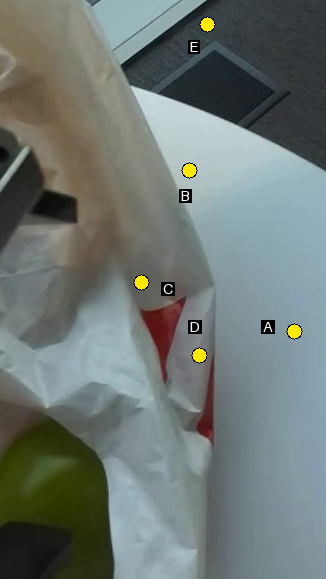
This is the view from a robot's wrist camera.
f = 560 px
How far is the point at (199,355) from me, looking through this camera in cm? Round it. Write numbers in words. Twenty-two centimetres.
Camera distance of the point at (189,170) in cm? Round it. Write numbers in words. Thirty-three centimetres.
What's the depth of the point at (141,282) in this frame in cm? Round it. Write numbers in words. Twenty-three centimetres.
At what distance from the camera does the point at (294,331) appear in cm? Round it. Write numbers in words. Twenty-nine centimetres.
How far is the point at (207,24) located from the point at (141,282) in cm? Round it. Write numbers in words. One hundred thirty-six centimetres.
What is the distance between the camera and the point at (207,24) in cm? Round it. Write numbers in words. One hundred forty-one centimetres.
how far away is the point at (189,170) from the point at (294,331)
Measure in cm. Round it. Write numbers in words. Eleven centimetres.
